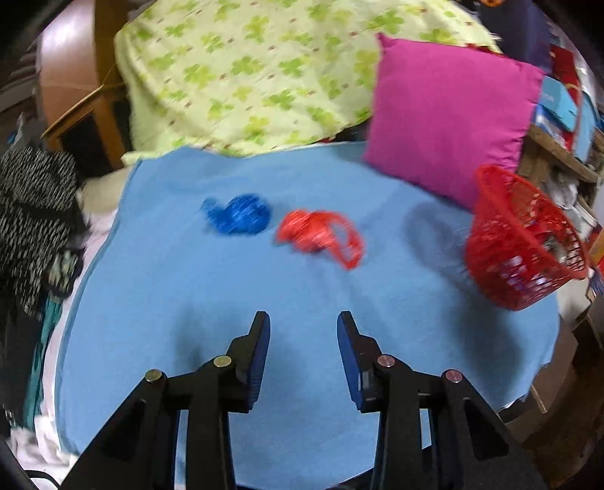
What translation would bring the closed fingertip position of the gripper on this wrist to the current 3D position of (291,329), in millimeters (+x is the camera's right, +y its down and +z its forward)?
(-10, 45, 124)

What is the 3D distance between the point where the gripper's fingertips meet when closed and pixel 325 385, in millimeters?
120

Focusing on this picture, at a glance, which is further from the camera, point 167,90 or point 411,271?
point 167,90

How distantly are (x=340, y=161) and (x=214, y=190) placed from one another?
1.111ft

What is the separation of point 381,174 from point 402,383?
21.02 inches

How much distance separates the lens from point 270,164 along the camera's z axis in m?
0.589

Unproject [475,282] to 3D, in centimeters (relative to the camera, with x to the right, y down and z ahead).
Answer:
(26.1, 3.6, 27.6)

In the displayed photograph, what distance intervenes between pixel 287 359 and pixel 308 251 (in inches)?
6.36

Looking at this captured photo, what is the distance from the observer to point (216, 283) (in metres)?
0.313

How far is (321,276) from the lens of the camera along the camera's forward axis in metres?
0.304

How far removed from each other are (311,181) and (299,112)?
475mm

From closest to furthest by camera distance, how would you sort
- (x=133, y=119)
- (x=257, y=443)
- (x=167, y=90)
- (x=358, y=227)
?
(x=257, y=443) < (x=358, y=227) < (x=167, y=90) < (x=133, y=119)

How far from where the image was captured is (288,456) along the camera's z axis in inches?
6.08

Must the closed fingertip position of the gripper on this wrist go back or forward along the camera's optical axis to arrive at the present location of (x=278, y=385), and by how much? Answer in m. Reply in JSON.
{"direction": "forward", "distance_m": 0.079}

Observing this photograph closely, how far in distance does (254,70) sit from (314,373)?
101.6cm

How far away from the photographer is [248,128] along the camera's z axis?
28.82 inches

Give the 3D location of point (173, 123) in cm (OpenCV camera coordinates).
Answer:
(-54.1, -57.5, 74.8)

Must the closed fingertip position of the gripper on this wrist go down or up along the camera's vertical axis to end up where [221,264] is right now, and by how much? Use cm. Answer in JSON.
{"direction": "up", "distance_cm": 2.7}

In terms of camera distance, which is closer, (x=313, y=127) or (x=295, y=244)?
(x=295, y=244)

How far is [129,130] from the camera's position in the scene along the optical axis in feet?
2.321

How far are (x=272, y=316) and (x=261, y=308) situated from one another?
0.019 meters

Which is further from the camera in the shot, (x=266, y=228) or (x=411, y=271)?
(x=266, y=228)

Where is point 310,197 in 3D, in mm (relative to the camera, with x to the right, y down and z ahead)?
(18, -121, 448)

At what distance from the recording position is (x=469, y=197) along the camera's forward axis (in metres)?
0.362

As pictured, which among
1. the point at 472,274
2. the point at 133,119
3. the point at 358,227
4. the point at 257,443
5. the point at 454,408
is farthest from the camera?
the point at 133,119

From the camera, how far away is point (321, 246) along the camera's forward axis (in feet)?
1.099

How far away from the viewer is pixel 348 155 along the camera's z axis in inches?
24.68
